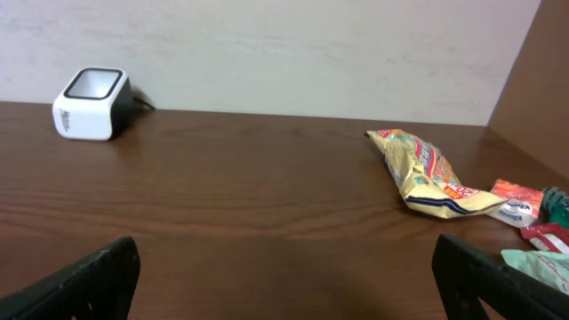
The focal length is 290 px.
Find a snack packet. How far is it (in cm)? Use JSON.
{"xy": [433, 192], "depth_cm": 32.6}
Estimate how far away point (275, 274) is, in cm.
27.8
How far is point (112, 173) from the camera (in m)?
0.39
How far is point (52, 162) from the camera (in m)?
0.40
